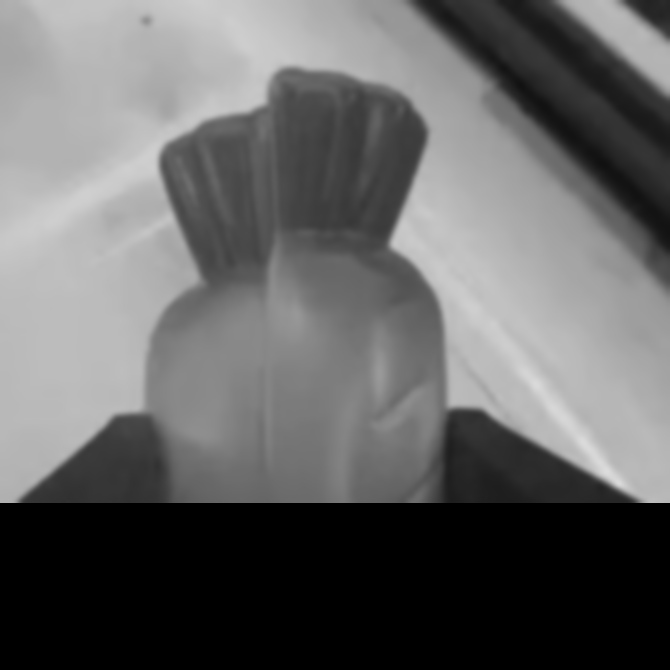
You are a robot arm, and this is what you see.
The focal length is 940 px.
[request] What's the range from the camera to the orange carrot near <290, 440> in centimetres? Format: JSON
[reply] {"answer_cm": 9.3}
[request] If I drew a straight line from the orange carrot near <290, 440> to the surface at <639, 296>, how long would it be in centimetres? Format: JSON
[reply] {"answer_cm": 16.9}
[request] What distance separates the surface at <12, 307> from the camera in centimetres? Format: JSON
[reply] {"answer_cm": 25.2}
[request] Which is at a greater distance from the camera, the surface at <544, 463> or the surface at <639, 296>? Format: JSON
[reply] {"answer": "surface at <639, 296>"}
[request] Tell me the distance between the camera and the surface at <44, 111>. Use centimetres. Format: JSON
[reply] {"answer_cm": 28.4}
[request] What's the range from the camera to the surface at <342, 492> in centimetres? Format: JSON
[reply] {"answer_cm": 9.3}
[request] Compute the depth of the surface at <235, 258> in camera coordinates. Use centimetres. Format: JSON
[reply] {"answer_cm": 10.5}
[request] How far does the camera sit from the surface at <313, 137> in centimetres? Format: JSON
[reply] {"answer_cm": 10.7}
